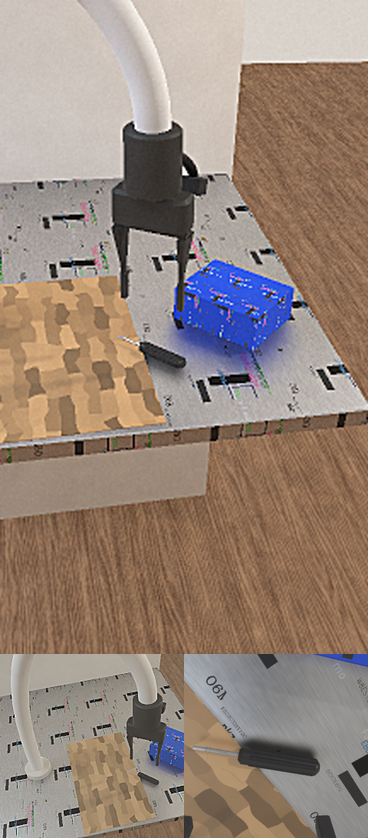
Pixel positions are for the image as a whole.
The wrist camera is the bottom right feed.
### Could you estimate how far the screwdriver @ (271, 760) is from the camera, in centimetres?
21.0 cm.

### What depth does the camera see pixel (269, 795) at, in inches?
9.7 in.

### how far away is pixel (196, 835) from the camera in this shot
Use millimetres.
266 mm.

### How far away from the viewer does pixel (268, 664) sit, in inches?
7.5 in.

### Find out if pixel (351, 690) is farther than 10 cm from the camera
Yes.

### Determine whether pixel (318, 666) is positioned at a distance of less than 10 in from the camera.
Yes.

